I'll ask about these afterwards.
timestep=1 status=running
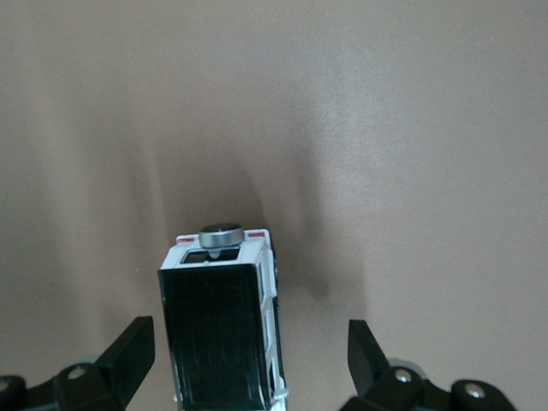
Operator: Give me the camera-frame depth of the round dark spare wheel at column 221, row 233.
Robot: 5.8 inches
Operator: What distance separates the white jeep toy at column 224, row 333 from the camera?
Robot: 5.3 inches
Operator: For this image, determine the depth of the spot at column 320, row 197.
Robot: 7.2 inches
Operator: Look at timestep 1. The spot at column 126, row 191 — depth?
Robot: 7.3 inches
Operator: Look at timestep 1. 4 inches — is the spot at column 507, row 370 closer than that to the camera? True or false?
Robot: False
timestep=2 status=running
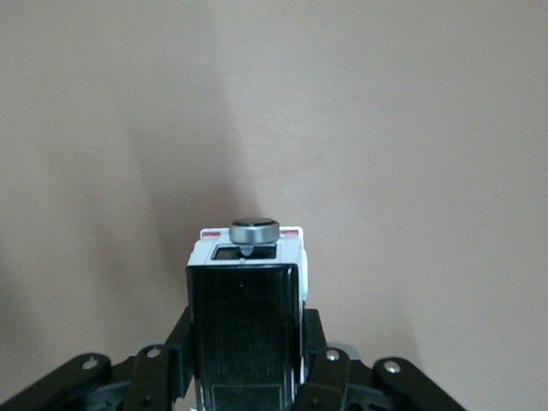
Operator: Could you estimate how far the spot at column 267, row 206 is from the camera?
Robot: 9.6 inches
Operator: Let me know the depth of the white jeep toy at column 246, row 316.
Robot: 5.1 inches
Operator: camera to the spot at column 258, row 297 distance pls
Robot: 5.1 inches
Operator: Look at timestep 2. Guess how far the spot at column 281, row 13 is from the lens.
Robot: 9.1 inches
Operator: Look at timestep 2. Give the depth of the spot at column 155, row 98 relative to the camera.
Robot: 9.0 inches
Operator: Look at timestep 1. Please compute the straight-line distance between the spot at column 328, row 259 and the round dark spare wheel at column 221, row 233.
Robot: 2.7 inches
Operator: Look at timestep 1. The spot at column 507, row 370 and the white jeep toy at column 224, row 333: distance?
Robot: 6.8 inches
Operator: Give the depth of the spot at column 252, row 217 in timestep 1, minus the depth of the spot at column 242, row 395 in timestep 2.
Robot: 2.0 inches
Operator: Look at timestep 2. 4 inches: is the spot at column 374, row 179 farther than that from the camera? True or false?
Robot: True
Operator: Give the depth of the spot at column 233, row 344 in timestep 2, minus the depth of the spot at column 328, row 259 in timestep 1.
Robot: -2.2 inches
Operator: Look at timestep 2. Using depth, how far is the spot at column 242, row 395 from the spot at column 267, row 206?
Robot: 5.3 inches
